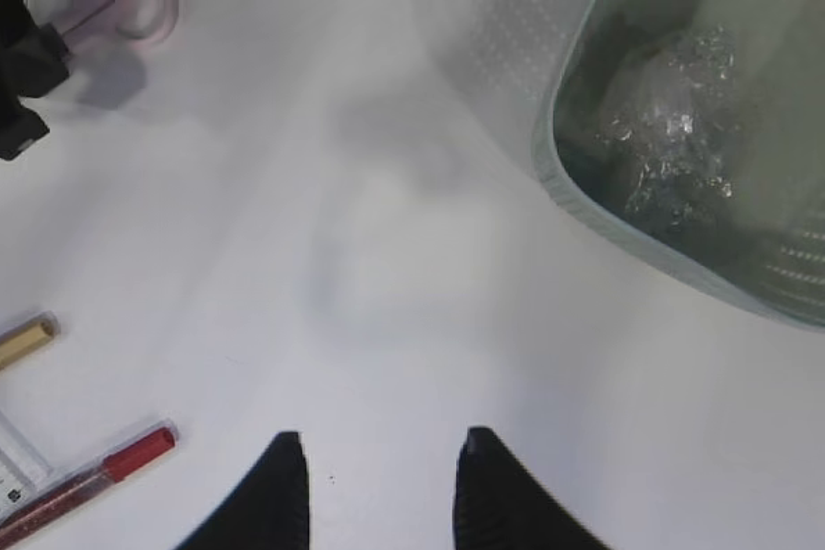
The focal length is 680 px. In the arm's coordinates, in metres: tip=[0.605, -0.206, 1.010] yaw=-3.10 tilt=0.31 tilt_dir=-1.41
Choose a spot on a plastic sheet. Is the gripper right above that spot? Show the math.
Plastic sheet: pixel (666, 104)
Going straight down, the gripper lands at: (385, 305)
Offset right in the picture ~ 0.120 m
Offset up in the picture ~ 0.089 m
Picture right, in the arm's axes = (cos(yaw), sin(yaw)) = (cos(-3.10), sin(-3.10)) = (-0.999, -0.042)
Picture up, in the arm's axes = (-sin(yaw), cos(yaw)) = (0.042, -0.999)
Move = offset right * picture right + offset up * picture up = 0.120 * (-0.999, -0.042) + 0.089 * (0.042, -0.999) = (-0.116, -0.094) m
New position = tip + move = (0.605, -0.206) + (-0.116, -0.094) = (0.489, -0.300) m
Distance to move = sqrt((-0.116)**2 + (-0.094)**2) = 0.149 m
Lined up (within 0.02 m)? 0.149 >= 0.02, so no
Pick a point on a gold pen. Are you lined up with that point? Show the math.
Gold pen: pixel (0, 353)
Going straight down, the gripper lands at: (385, 305)
Offset right in the picture ~ -0.185 m
Offset up in the picture ~ -0.022 m
Picture right, in the arm's axes = (cos(yaw), sin(yaw)) = (cos(-3.10), sin(-3.10)) = (-0.999, -0.042)
Picture up, in the arm's axes = (-sin(yaw), cos(yaw)) = (0.042, -0.999)
Move = offset right * picture right + offset up * picture up = -0.185 * (-0.999, -0.042) + (-0.022) * (0.042, -0.999) = (0.184, 0.030) m
New position = tip + move = (0.605, -0.206) + (0.184, 0.030) = (0.789, -0.176) m
Distance to move = sqrt(0.184**2 + 0.030**2) = 0.186 m
Lined up (within 0.02 m)? 0.186 >= 0.02, so no
